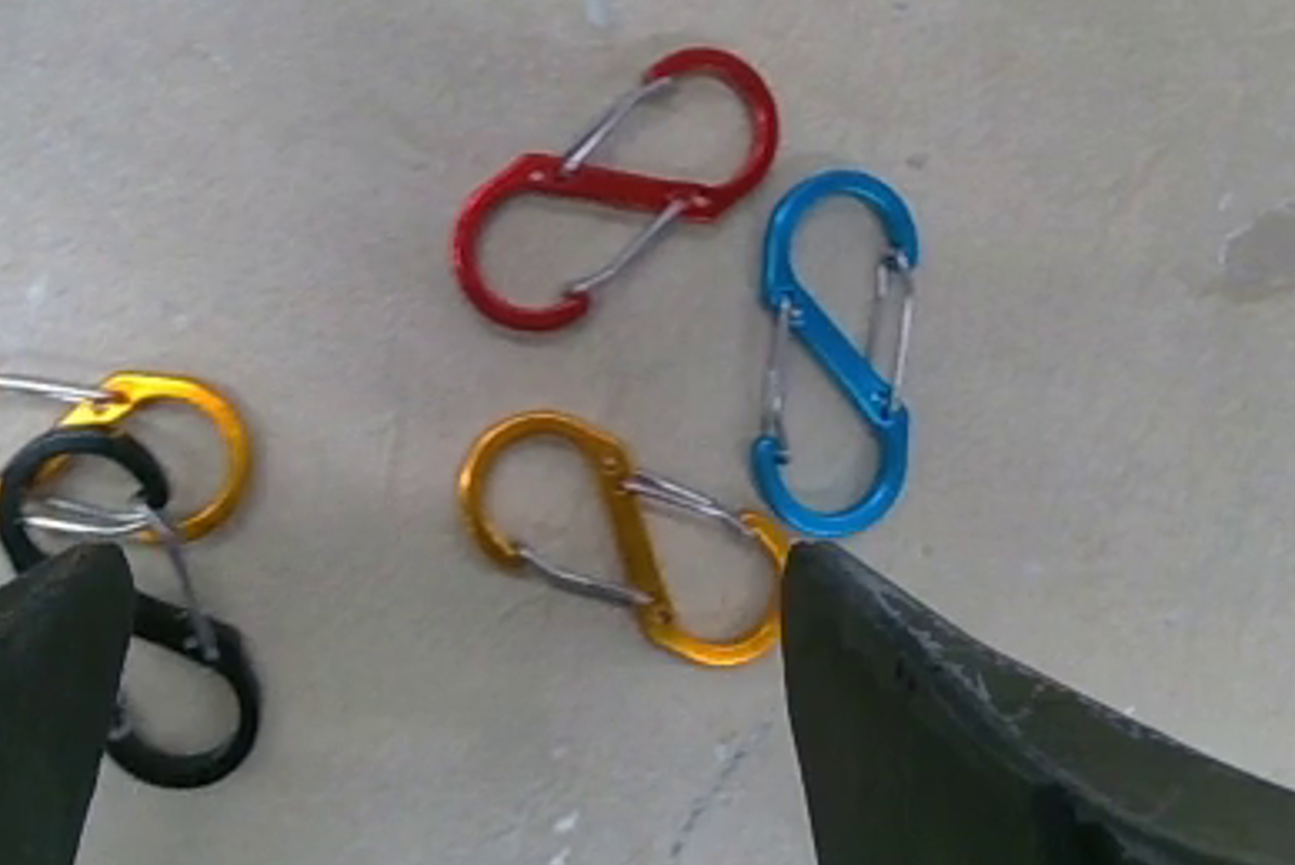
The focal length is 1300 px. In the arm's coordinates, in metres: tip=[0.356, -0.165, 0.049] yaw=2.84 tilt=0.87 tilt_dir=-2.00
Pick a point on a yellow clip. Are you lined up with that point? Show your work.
Yellow clip: pixel (622, 485)
Going straight down, the gripper lands at: (428, 542)
Error right in the image ≈ 0.027 m
Error up in the image ≈ 0.008 m
Image right, in the arm's axes = (cos(yaw), sin(yaw)) = (cos(2.84), sin(2.84)) = (-0.955, 0.297)
Image up, in the arm's axes = (-sin(yaw), cos(yaw)) = (-0.297, -0.955)
Move = error right * image right + error up * image up = 0.027 * (-0.955, 0.297) + 0.008 * (-0.297, -0.955) = (-0.028, 0.000) m
Target = tip + move = (0.356, -0.165) + (-0.028, 0.000) = (0.328, -0.165) m
Length of the move = sqrt((-0.028)^2 + 0.000^2) = 0.028 m
Lined up (within 0.02 m)? 0.028 >= 0.02, so no
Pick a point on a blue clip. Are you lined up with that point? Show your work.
Blue clip: pixel (876, 392)
Going straight down, the gripper lands at: (428, 542)
Error right in the image ≈ 0.062 m
Error up in the image ≈ 0.022 m
Image right, in the arm's axes = (cos(yaw), sin(yaw)) = (cos(2.84), sin(2.84)) = (-0.955, 0.297)
Image up, in the arm's axes = (-sin(yaw), cos(yaw)) = (-0.297, -0.955)
Move = error right * image right + error up * image up = 0.062 * (-0.955, 0.297) + 0.022 * (-0.297, -0.955) = (-0.066, -0.003) m
Target = tip + move = (0.356, -0.165) + (-0.066, -0.003) = (0.290, -0.168) m
Length of the move = sqrt((-0.066)^2 + (-0.003)^2) = 0.066 m
Lined up (within 0.02 m)? 0.066 >= 0.02, so no
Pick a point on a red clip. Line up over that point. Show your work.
Red clip: pixel (675, 202)
Going straight down, the gripper lands at: (428, 542)
Error right in the image ≈ 0.033 m
Error up in the image ≈ 0.047 m
Image right, in the arm's axes = (cos(yaw), sin(yaw)) = (cos(2.84), sin(2.84)) = (-0.955, 0.297)
Image up, in the arm's axes = (-sin(yaw), cos(yaw)) = (-0.297, -0.955)
Move = error right * image right + error up * image up = 0.033 * (-0.955, 0.297) + 0.047 * (-0.297, -0.955) = (-0.045, -0.035) m
Target = tip + move = (0.356, -0.165) + (-0.045, -0.035) = (0.311, -0.200) m
Length of the move = sqrt((-0.045)^2 + (-0.035)^2) = 0.057 m
Lined up before the move (within 0.02 m)? 0.057 >= 0.02, so no
